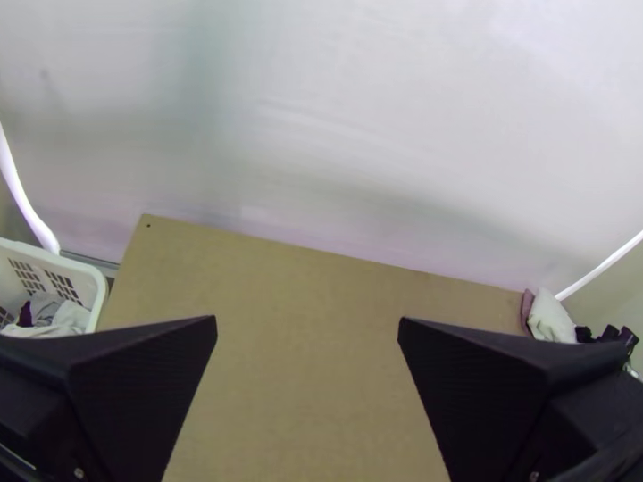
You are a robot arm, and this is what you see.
In terms of depth, which comes first from the camera: the spot at pixel [491, 186] or the spot at pixel [209, 449]?
spot at pixel [209, 449]
Tell me if the spot at pixel [85, 295] is beyond 0.25 meters from the camera. Yes or no?
Yes.
If I'm looking through this camera, how far away is the spot at pixel [339, 188], in meters?
0.571
Give the depth of the spot at pixel [171, 199] relative to the camera. Answer in meters.
0.571
Please report the distance between the lens and the spot at pixel [378, 200]. Answer in meters.
0.596
Along the viewing direction, how far away is the spot at pixel [442, 183], in meters?
0.561
